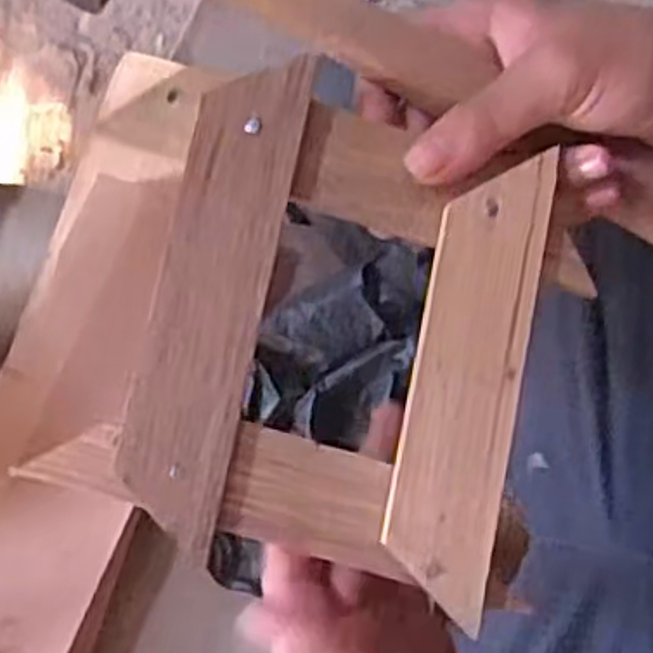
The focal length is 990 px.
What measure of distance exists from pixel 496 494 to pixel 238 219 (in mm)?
124

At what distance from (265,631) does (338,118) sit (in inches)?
6.74

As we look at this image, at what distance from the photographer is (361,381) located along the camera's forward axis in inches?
22.55

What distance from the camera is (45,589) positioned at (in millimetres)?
596

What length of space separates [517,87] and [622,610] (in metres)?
0.276

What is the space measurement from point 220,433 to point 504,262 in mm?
110

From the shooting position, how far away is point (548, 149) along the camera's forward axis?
0.340 metres

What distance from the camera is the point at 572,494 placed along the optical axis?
0.502m

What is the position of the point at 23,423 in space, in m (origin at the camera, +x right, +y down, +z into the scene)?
(-0.184, 0.059, 0.618)

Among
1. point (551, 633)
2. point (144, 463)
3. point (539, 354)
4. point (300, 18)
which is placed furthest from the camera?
point (539, 354)

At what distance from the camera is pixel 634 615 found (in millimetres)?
473

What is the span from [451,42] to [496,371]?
12.5 centimetres

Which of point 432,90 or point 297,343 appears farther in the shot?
point 297,343

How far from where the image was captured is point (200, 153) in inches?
12.87

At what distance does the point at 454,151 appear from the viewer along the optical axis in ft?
1.090

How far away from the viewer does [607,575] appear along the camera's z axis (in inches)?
18.86

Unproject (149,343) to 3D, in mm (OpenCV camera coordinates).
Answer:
(-56, 6, 322)

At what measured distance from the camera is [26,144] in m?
1.200

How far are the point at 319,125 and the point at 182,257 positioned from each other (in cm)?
6.6

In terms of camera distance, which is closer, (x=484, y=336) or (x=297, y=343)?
(x=484, y=336)

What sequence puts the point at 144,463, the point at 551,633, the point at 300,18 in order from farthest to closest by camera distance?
the point at 551,633 > the point at 300,18 > the point at 144,463

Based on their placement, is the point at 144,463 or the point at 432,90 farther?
the point at 432,90

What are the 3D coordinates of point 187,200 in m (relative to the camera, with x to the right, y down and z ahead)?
(-0.045, -0.041, 0.325)
